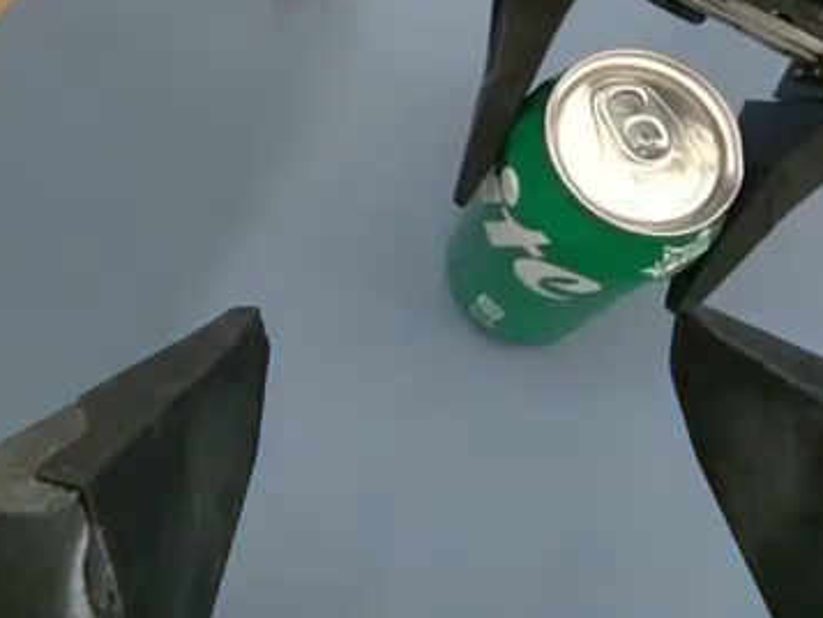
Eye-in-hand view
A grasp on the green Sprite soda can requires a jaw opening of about 6 cm.
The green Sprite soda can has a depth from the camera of 19 cm.
